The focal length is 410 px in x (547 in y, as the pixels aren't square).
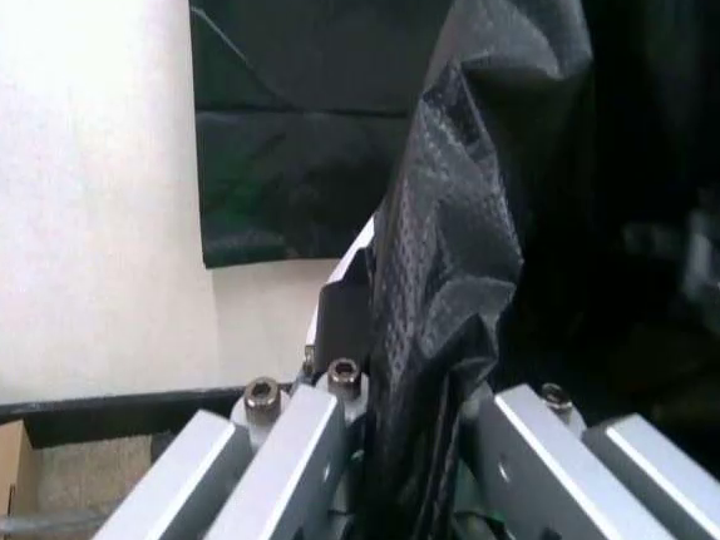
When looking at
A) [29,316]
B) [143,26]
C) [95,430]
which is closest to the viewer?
[143,26]

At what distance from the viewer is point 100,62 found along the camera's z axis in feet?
1.111

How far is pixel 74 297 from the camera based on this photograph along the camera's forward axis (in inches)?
16.45

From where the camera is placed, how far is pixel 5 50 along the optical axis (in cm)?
31.8

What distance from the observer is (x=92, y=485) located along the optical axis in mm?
461

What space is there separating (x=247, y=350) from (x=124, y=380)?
0.489ft

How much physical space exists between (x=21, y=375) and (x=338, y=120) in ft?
1.357

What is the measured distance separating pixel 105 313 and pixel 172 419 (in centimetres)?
13.7

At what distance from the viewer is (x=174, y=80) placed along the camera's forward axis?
0.361 meters

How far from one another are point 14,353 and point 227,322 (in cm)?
22.6

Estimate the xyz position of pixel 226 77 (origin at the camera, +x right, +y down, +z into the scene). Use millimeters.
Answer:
(-117, -127, 352)

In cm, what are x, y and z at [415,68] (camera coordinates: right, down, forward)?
(5.3, -14.4, 39.1)

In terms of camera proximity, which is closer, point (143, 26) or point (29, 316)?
point (143, 26)

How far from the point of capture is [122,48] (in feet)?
1.111

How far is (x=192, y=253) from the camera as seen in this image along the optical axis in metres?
0.437

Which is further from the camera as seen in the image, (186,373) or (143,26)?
(186,373)

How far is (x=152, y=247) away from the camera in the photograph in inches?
16.52
